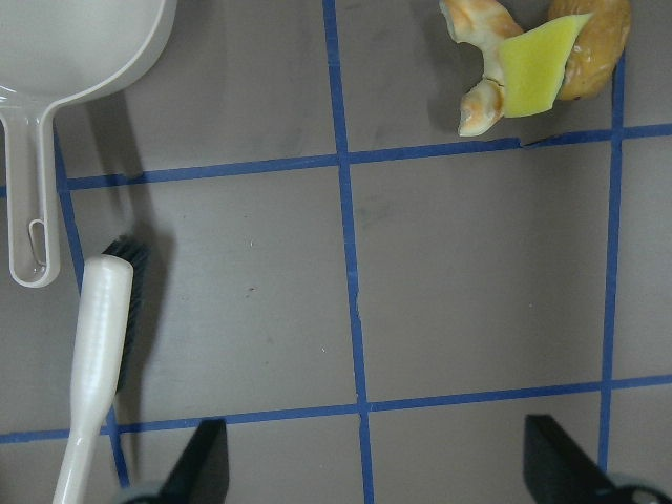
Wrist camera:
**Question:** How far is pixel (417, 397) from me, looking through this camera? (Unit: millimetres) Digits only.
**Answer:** 468

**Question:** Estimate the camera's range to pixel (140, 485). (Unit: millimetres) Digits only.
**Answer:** 483

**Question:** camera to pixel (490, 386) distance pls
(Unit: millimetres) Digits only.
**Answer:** 466

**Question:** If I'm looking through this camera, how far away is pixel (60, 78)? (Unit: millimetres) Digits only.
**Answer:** 401

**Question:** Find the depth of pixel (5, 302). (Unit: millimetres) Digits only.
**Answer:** 443

